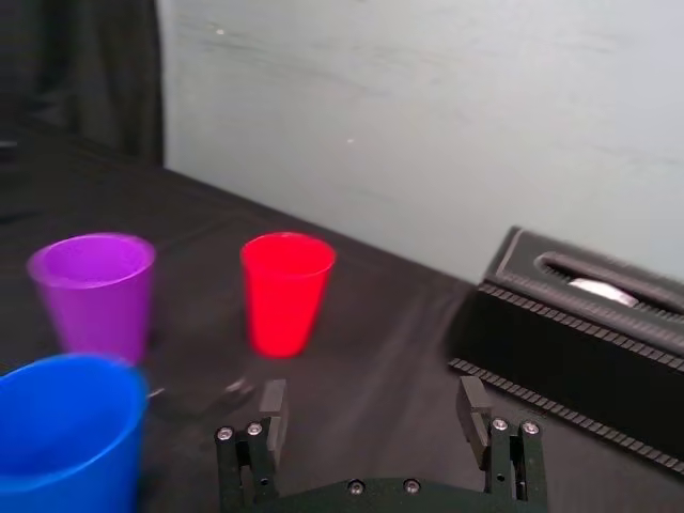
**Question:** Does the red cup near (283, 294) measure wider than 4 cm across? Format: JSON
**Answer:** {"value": true}

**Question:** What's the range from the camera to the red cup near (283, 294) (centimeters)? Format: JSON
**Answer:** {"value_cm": 28.7}

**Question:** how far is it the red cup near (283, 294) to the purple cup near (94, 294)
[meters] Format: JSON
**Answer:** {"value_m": 0.112}

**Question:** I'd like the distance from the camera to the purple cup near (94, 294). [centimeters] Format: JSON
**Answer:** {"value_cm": 24.1}

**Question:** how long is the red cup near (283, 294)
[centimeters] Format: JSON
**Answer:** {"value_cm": 9.5}

